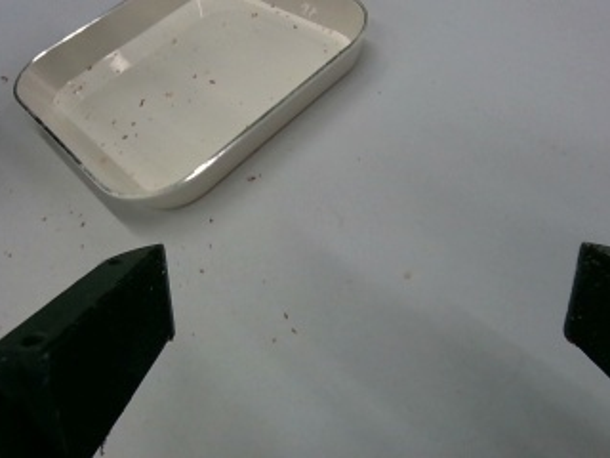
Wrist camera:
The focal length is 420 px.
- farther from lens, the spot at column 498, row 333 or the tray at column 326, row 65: tray at column 326, row 65
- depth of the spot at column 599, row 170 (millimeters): 149
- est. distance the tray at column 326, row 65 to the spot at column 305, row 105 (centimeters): 2.1
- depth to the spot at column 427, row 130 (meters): 0.176
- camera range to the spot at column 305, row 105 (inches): 7.6
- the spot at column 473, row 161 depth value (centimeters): 16.3
